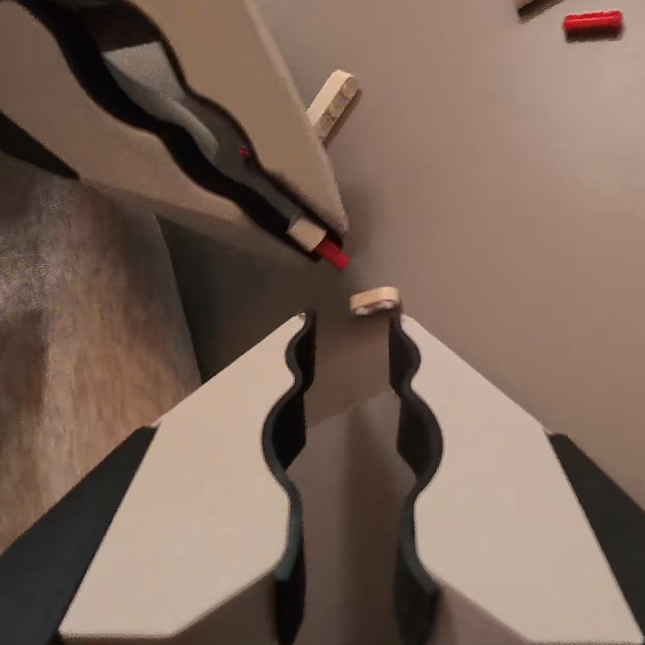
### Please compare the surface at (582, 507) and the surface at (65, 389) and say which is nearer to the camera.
The surface at (582, 507)

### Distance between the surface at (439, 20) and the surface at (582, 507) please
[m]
0.176 m

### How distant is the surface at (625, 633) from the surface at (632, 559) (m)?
0.011 m

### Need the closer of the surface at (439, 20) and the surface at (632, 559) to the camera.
The surface at (632, 559)

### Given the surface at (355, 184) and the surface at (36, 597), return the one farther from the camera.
The surface at (355, 184)

